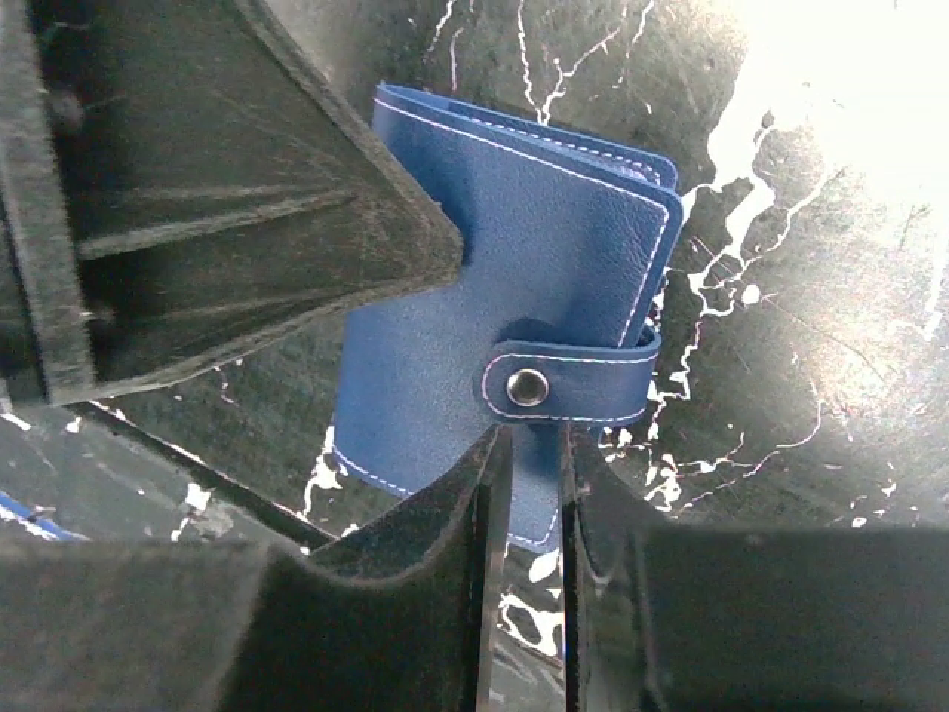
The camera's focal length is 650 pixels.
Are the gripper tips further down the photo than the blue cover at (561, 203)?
Yes.
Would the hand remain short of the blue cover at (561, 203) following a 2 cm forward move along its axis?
Yes.
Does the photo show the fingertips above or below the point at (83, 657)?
Above.
